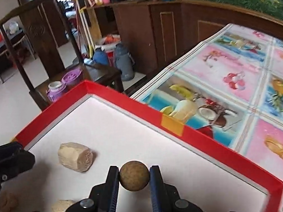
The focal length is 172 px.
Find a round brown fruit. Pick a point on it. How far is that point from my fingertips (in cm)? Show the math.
Where the fingertips would meet: at (134, 175), depth ≈ 12.9 cm
Round brown fruit: at (134, 175), depth ≈ 11.0 cm
Forward = object depth - fingertip depth = 11.0 - 12.9 = -1.9 cm
Right of the fingertips ≈ 0.0 cm
Down from the fingertips ≈ -0.6 cm
Total distance = sqrt(forward^2 + right^2 + down^2) = sqrt((-1.9)^2 + 0.0^2 + (-0.6)^2) = 2.0 cm
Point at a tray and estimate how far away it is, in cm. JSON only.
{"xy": [218, 149], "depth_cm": 13.7}
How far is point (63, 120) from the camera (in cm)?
21.5
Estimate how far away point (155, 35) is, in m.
1.242
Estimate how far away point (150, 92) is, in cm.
23.1
